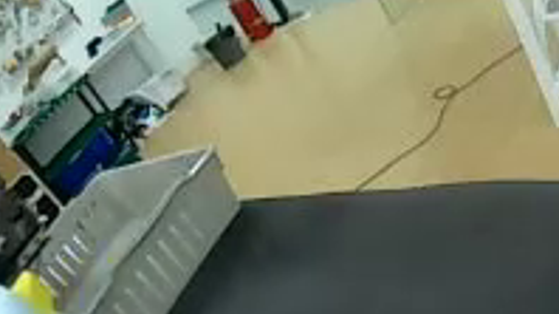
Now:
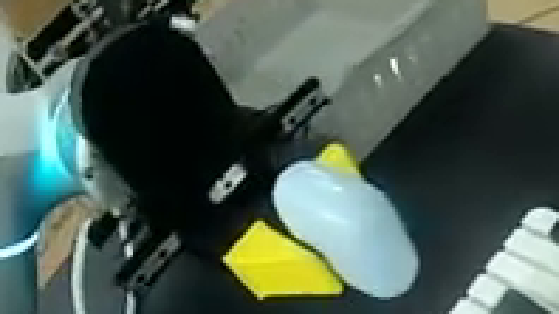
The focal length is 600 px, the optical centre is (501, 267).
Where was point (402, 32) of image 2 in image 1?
[148, 232]
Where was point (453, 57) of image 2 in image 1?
[205, 244]
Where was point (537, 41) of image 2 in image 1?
[280, 209]
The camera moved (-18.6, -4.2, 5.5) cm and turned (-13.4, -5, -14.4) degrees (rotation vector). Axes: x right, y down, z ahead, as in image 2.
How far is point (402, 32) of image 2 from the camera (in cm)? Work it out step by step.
Same point in image 1: (148, 232)
Lens distortion: too large to triangulate
Depth by eye ≈ 44.6 cm
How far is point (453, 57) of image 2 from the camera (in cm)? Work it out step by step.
Same point in image 1: (205, 244)
Lens distortion: too large to triangulate
Depth by eye ≈ 52.2 cm
